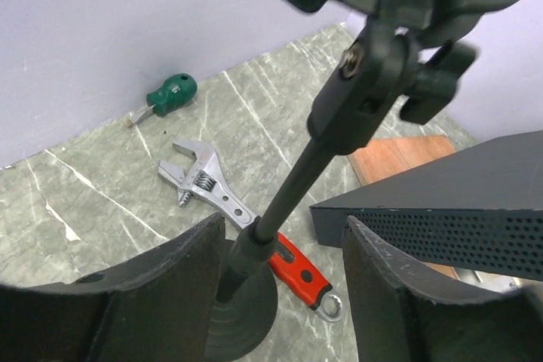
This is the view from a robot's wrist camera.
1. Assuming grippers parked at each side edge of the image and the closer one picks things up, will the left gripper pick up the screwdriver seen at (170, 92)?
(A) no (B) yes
B
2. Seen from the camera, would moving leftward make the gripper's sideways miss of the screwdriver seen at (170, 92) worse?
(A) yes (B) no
B
